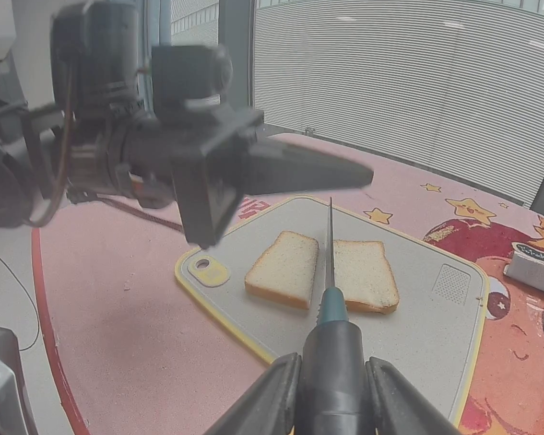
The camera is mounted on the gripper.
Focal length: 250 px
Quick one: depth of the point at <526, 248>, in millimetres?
The point at <526, 248> sits about 219 millimetres away.
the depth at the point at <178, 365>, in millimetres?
Looks like 155 millimetres.
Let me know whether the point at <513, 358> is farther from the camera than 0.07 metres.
Yep.
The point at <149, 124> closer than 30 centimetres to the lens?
Yep.
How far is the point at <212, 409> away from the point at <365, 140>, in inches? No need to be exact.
Looks like 40 inches.
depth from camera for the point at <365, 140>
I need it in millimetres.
Its depth is about 955 millimetres.
